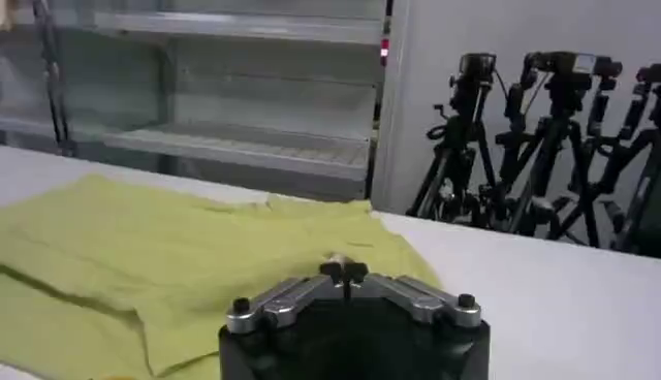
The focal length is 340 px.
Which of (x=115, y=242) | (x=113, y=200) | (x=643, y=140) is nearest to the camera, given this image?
(x=115, y=242)

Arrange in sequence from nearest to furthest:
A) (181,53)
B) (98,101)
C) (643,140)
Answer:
(643,140)
(98,101)
(181,53)

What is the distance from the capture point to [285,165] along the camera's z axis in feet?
3.37

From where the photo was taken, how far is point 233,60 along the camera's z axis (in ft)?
4.40

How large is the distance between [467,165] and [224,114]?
98.8 centimetres

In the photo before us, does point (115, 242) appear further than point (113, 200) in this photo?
No

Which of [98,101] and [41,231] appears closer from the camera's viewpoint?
[41,231]

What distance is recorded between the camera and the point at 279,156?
1028 mm

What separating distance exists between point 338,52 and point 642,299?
115.2 cm

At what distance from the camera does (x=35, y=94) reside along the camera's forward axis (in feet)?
5.23

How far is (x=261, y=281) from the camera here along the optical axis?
12.50 inches

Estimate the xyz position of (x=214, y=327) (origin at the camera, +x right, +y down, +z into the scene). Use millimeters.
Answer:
(-93, 101, 264)

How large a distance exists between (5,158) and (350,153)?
2.762 ft

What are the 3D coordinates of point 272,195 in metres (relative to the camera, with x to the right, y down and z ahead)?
(-0.093, -0.002, 0.513)

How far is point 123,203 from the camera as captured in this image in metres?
0.46

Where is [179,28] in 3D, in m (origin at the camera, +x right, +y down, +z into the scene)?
(-0.450, -0.487, 0.982)

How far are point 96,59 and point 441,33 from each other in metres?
1.20

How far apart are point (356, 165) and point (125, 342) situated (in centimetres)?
79.5

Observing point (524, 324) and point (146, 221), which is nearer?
point (524, 324)

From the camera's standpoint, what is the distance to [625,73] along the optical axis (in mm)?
1215

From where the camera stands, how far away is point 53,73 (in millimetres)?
997

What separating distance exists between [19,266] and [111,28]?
39.85 inches

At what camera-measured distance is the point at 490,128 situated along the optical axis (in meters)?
1.30
